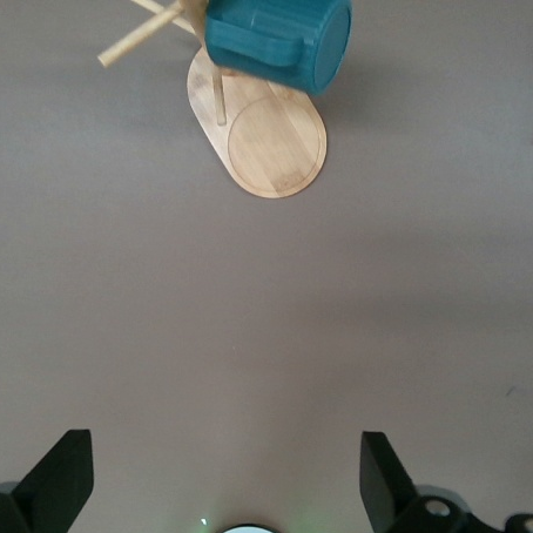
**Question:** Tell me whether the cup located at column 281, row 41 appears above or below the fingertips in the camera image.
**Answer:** above

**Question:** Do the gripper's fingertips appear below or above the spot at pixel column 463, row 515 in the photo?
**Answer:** above

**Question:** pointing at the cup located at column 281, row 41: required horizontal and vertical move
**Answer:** 2.9 cm to the right, 22.7 cm up

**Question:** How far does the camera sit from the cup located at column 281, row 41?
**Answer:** approximately 33.2 cm

